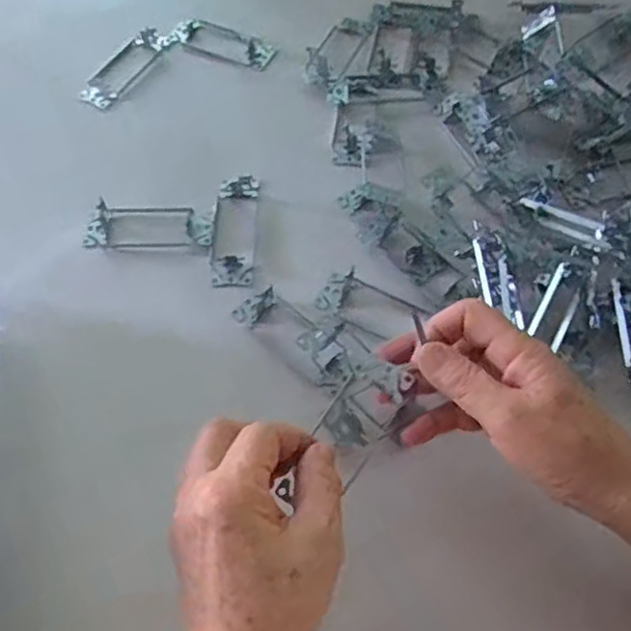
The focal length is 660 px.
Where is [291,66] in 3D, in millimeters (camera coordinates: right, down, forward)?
(-22, -231, 614)

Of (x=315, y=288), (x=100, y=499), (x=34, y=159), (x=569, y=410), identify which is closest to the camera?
(x=569, y=410)

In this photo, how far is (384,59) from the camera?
24.11 inches

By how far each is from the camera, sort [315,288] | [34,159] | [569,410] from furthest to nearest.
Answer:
1. [34,159]
2. [315,288]
3. [569,410]

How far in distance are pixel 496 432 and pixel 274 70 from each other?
0.409m

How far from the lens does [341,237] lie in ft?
1.755

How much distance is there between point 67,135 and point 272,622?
45.5 centimetres

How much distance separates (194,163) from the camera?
567 millimetres

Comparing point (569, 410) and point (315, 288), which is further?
point (315, 288)

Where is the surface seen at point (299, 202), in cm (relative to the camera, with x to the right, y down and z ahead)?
(-1.3, -9.5, 55.5)

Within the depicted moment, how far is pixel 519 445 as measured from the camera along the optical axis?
0.345 m

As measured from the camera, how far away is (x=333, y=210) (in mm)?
549

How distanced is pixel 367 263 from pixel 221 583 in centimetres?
28.7

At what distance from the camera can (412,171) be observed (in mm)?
545

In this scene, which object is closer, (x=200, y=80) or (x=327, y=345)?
(x=327, y=345)

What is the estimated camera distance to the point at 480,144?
1.823 feet

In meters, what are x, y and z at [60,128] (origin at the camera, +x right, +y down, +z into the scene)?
(-0.224, -0.164, 0.582)

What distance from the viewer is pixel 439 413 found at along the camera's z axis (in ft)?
1.377

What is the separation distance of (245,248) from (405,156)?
0.156 m

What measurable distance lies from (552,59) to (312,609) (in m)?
0.485

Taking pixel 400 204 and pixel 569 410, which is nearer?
pixel 569 410

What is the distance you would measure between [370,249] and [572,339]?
6.53 inches

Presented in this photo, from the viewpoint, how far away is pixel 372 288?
0.508 metres
